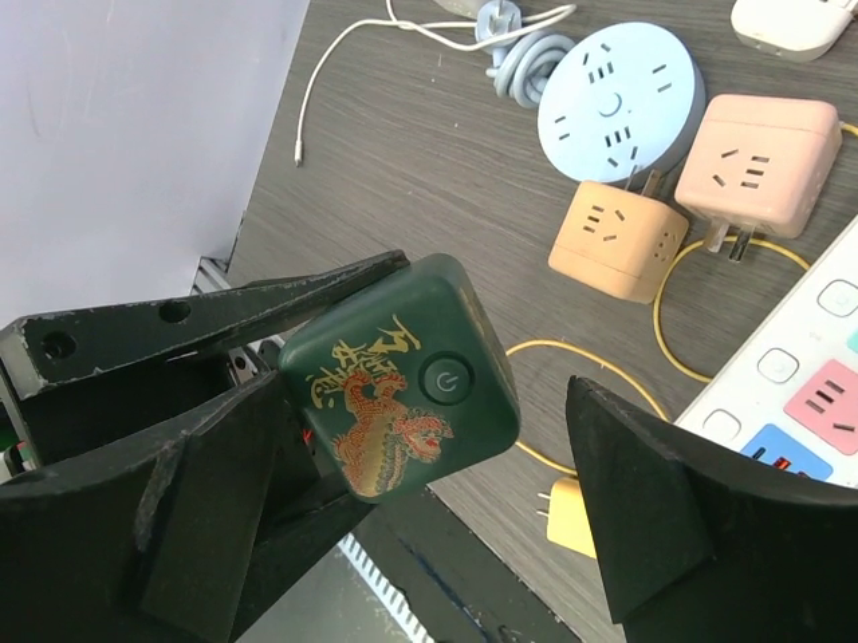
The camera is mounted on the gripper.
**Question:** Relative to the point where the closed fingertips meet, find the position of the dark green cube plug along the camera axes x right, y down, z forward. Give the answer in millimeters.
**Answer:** (-6, -3, -4)

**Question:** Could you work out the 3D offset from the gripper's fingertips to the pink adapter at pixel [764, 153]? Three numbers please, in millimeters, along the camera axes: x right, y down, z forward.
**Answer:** (163, -99, 100)

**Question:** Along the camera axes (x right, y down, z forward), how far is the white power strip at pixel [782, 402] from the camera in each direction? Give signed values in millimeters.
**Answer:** (175, 41, 259)

